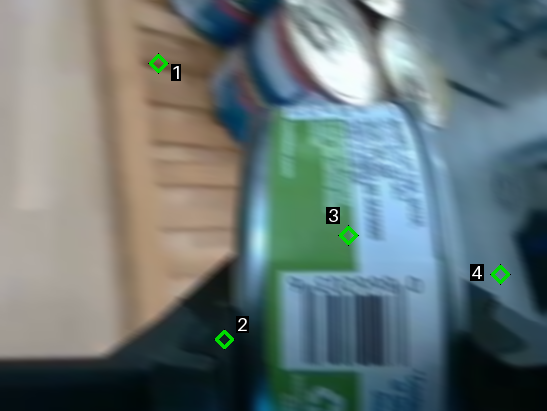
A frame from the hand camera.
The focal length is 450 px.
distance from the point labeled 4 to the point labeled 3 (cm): 245.8
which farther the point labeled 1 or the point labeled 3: point labeled 1
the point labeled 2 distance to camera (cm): 6.3
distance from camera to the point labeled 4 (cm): 224.2
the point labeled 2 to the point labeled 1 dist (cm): 25.7
